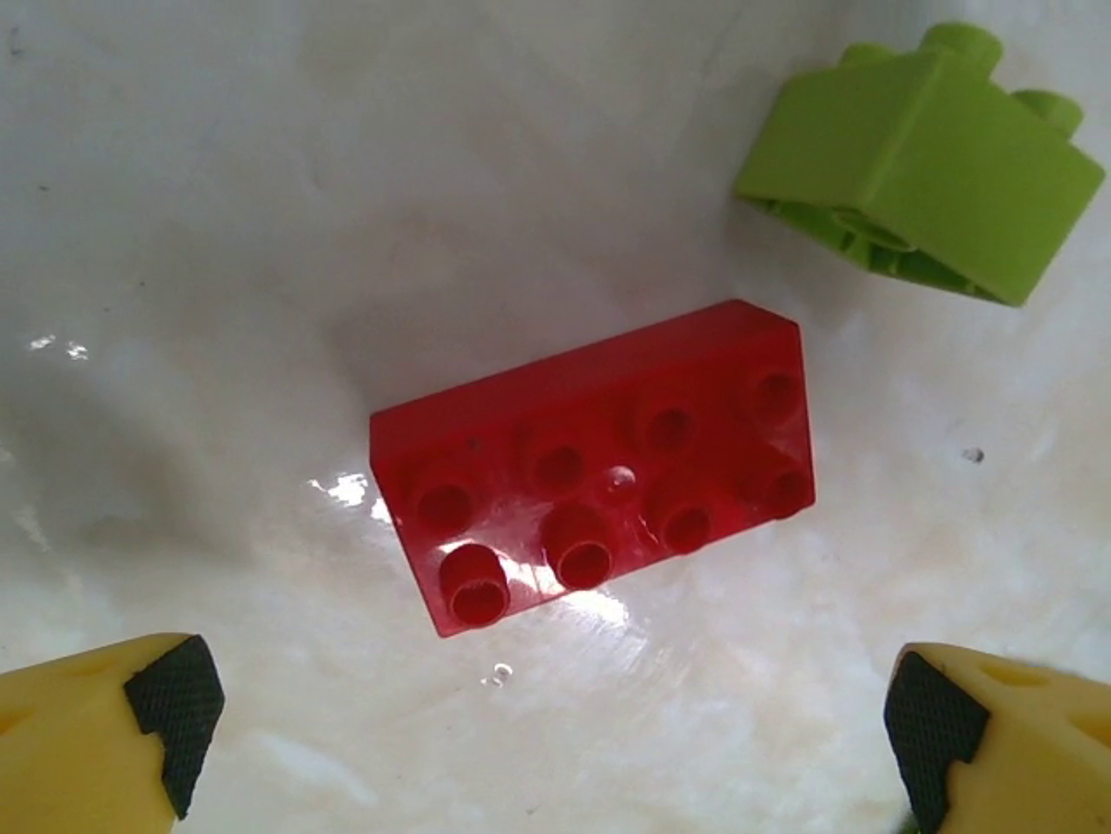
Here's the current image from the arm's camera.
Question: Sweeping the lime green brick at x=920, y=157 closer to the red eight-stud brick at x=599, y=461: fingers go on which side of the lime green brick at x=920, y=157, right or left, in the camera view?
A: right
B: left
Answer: A

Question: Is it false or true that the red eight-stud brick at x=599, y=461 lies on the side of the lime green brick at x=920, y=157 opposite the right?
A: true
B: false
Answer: A

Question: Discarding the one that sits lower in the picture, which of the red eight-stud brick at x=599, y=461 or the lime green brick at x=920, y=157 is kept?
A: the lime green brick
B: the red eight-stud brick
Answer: A

